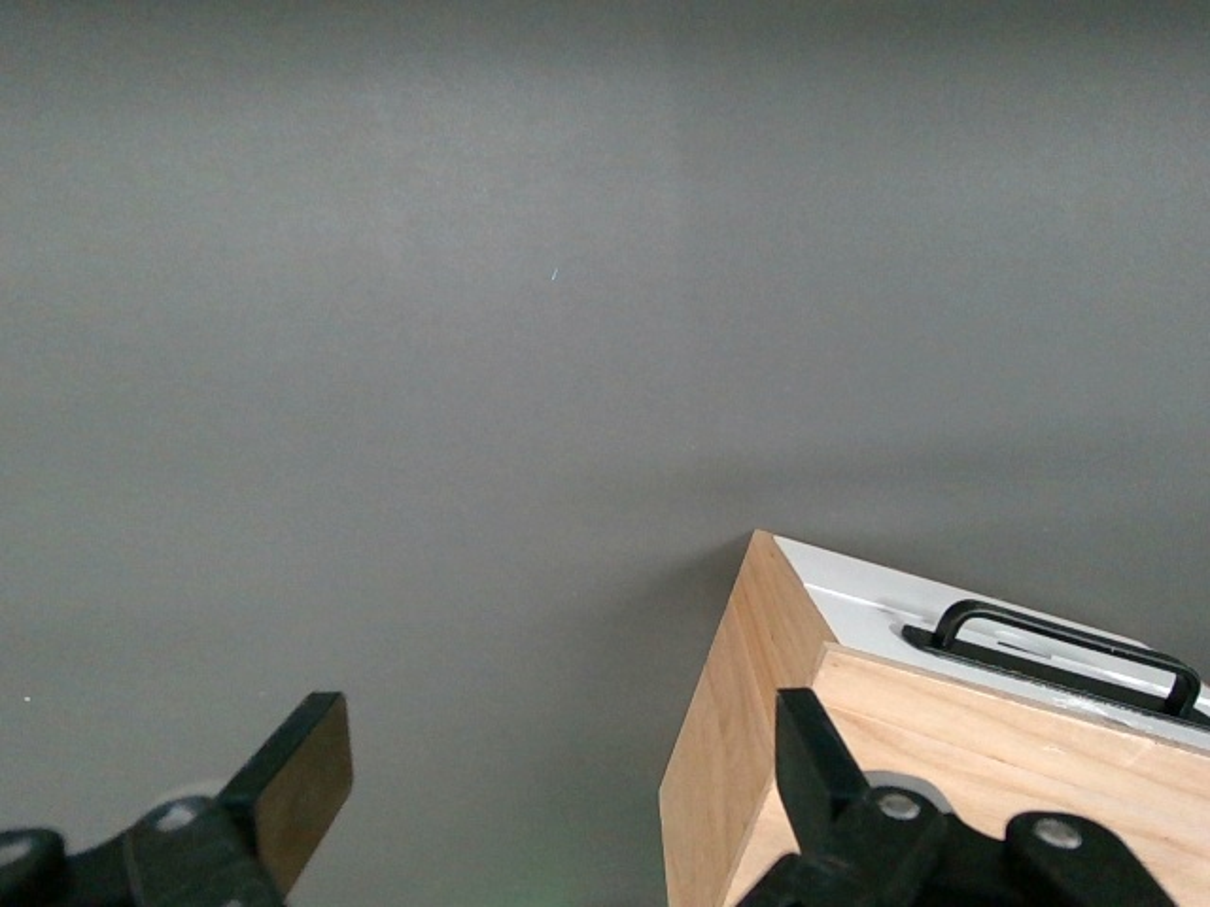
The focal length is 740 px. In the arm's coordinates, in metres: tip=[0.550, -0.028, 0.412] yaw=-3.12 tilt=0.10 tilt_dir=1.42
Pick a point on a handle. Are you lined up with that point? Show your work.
Handle: at (938, 641)
Going straight down, the gripper lands at: (607, 439)
Error right in the picture ≈ 0.202 m
Error up in the picture ≈ -0.102 m
Picture right, in the arm's axes = (cos(yaw), sin(yaw)) = (cos(-3.12), sin(-3.12)) = (-1.000, -0.022)
Picture up, in the arm's axes = (-sin(yaw), cos(yaw)) = (0.022, -1.000)
Move = error right * picture right + error up * picture up = 0.202 * (-1.000, -0.022) + (-0.102) * (0.022, -1.000) = (-0.204, 0.098) m
Goal = tip + move = (0.550, -0.028) + (-0.204, 0.098) = (0.346, 0.070) m
Length of the move = sqrt((-0.204)^2 + 0.098^2) = 0.226 m
Lined up (within 0.02 m)? 0.226 >= 0.02, so no
